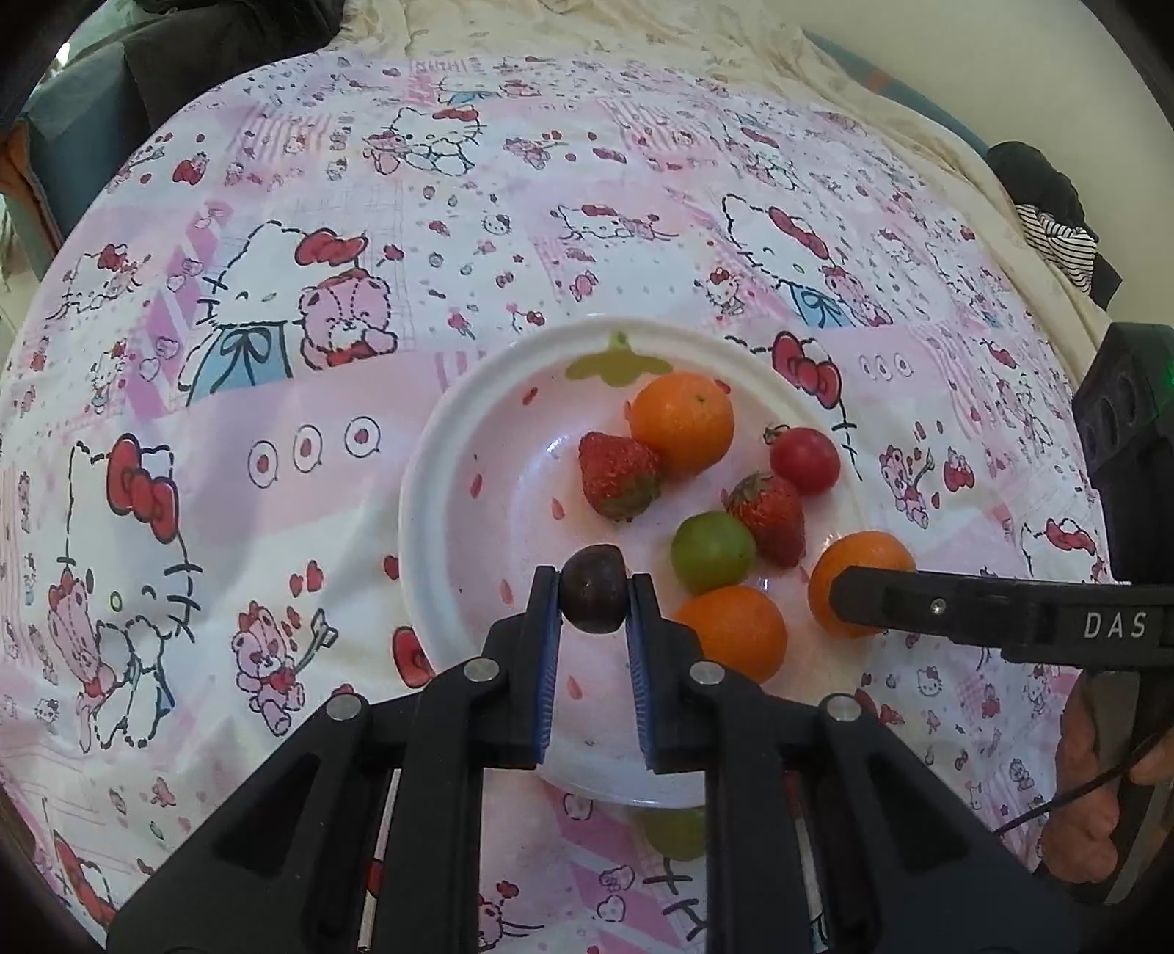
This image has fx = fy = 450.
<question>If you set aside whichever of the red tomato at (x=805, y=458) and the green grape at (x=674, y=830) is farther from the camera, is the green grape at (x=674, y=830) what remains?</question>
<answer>yes</answer>
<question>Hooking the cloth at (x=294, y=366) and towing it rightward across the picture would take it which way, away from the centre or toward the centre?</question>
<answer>toward the centre</answer>
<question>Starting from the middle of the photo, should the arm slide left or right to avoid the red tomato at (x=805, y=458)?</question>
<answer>left</answer>
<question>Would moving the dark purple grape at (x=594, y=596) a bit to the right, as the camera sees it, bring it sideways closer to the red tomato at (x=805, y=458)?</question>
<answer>yes</answer>
